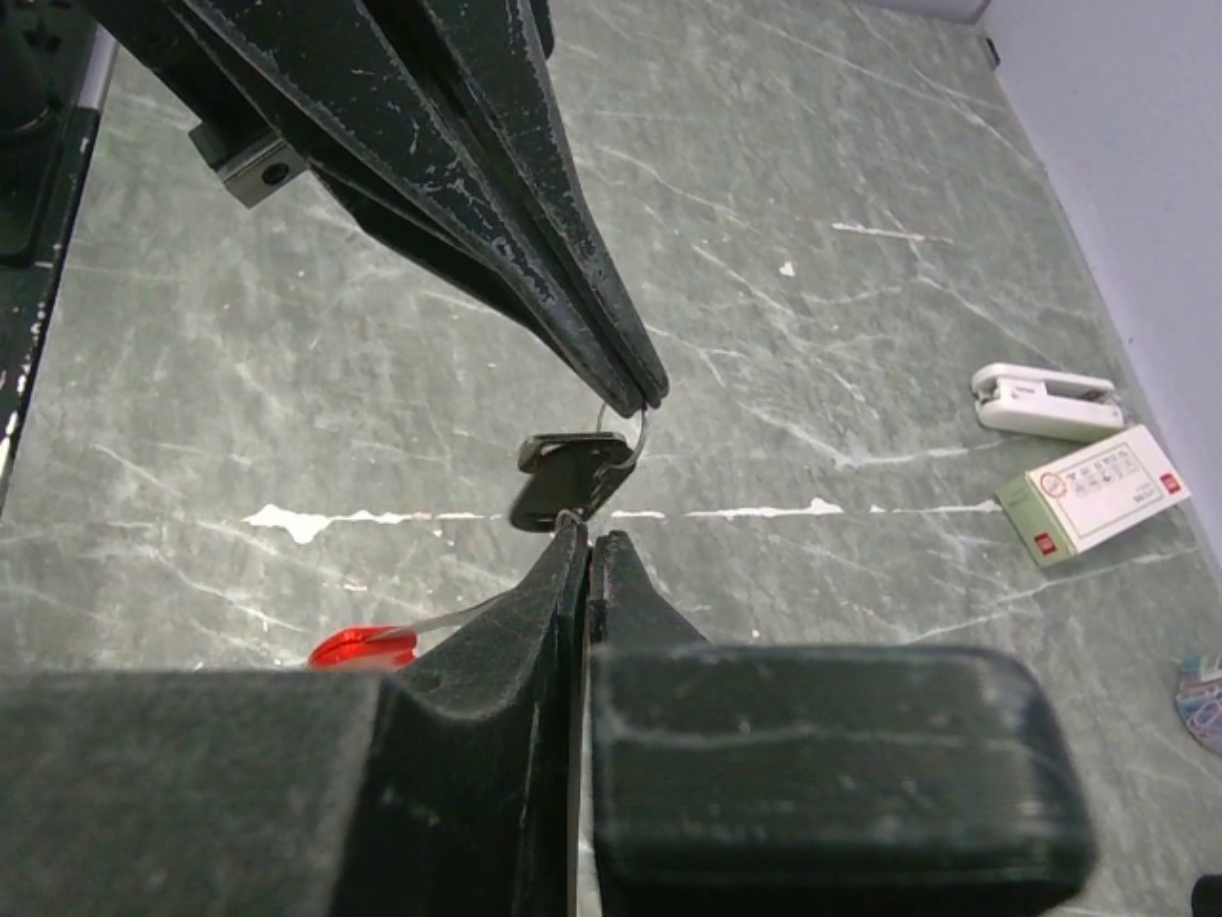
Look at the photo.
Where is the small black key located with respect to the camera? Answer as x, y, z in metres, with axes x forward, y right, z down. (0.170, -0.011, 0.004)
